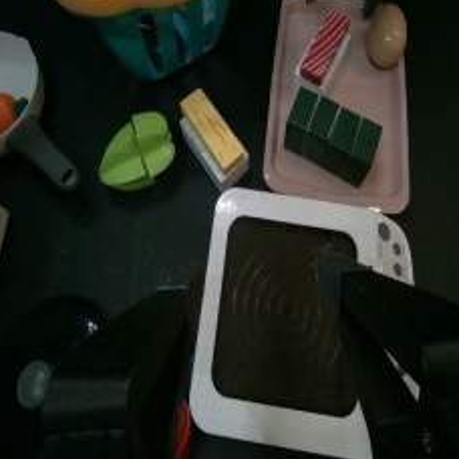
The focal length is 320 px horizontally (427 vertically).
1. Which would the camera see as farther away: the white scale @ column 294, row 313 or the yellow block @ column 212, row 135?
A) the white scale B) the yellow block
B) the yellow block
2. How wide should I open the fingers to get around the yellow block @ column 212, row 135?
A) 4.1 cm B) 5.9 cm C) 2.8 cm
A) 4.1 cm
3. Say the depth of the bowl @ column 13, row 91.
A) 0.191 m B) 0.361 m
B) 0.361 m
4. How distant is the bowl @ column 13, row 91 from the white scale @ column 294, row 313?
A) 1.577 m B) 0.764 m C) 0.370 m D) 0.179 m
C) 0.370 m
